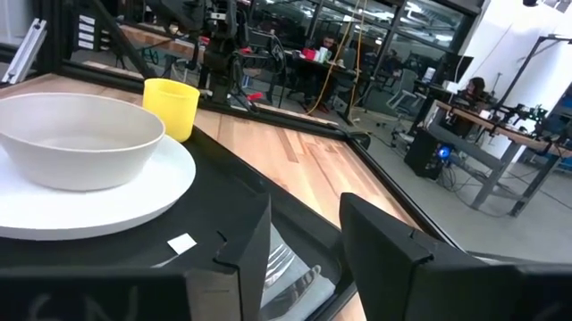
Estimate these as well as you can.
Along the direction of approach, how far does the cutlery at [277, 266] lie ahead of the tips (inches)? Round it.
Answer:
6 in
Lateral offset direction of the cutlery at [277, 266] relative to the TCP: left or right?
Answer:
Left
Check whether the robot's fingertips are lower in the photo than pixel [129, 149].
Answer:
Yes
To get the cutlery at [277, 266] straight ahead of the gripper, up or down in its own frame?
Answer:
Down
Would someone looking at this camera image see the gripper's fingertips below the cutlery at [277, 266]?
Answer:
No
